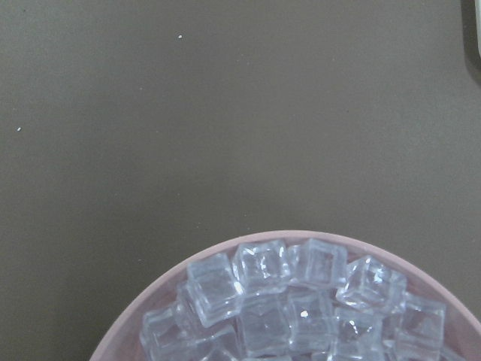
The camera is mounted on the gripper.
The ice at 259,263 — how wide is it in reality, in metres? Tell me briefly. Looks like 0.027 m.
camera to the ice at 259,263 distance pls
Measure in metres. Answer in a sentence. The ice at 259,263 sits about 0.169 m away.
